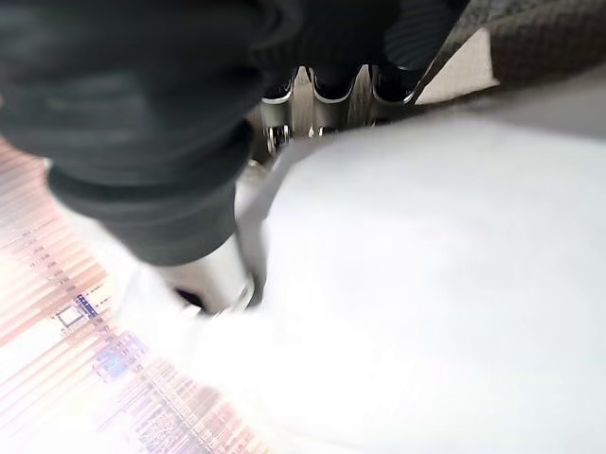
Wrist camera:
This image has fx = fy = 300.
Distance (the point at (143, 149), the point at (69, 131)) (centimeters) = 1.6
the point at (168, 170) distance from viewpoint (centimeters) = 7.9
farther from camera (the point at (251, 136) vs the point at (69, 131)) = point at (251, 136)
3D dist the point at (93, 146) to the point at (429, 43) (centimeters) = 10.7
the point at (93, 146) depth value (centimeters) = 7.0
